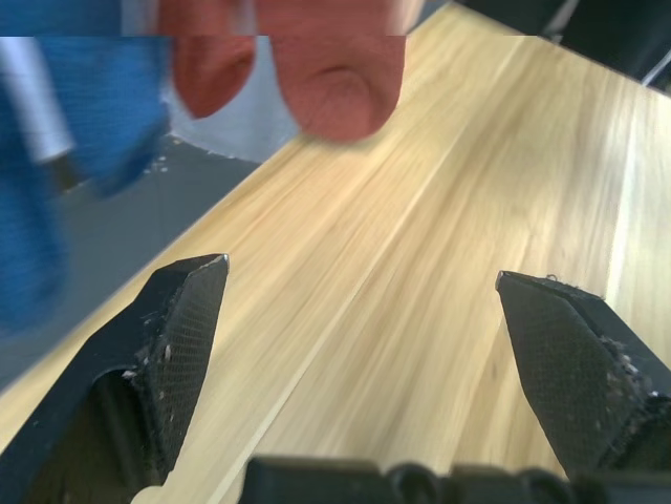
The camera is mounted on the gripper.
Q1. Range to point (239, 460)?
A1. About 156 mm.

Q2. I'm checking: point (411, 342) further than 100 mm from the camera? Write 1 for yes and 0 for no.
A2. 1

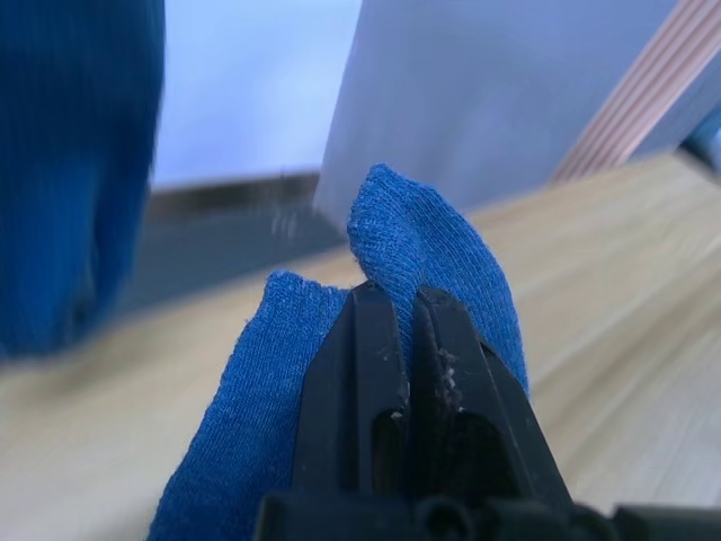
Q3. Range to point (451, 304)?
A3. About 90 mm.

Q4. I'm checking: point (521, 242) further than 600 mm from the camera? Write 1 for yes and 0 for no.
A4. 0

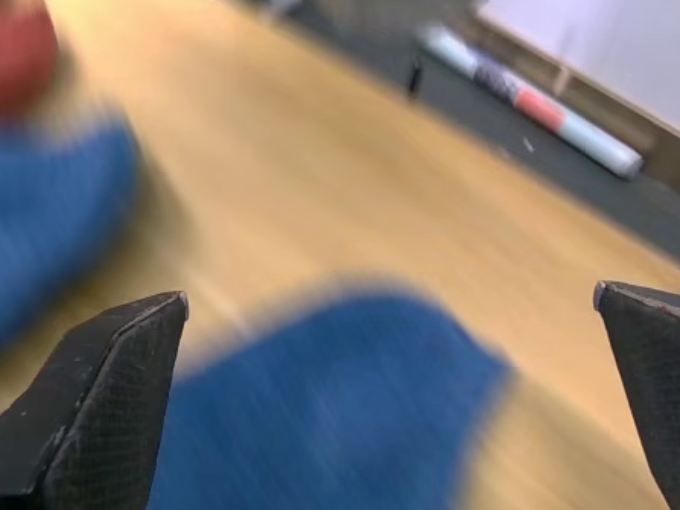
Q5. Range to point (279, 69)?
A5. About 240 mm.

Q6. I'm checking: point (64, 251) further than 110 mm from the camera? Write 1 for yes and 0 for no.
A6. 1

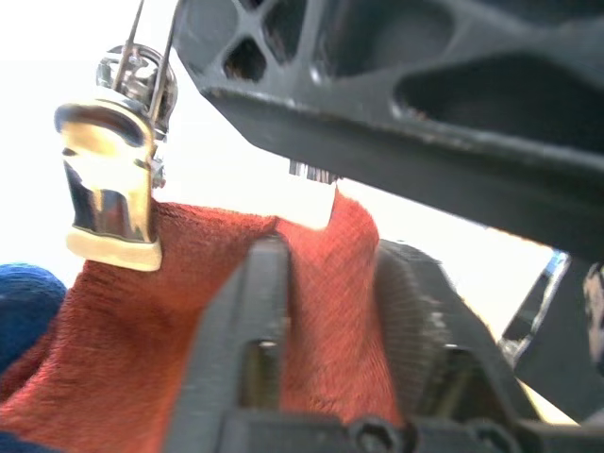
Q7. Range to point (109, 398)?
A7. About 92 mm.

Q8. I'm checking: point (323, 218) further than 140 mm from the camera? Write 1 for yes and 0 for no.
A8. 0

